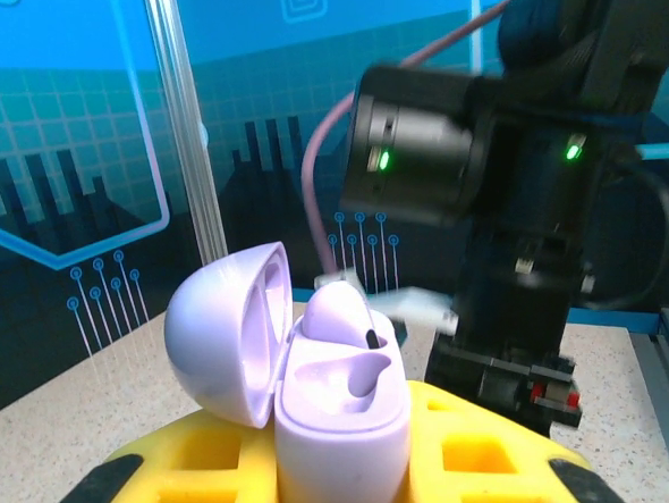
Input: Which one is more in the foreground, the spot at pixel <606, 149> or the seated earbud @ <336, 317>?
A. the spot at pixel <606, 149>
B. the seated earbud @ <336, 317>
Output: B
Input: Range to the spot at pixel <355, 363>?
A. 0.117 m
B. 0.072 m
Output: B
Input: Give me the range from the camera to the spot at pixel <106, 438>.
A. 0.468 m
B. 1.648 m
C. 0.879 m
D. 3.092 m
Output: A
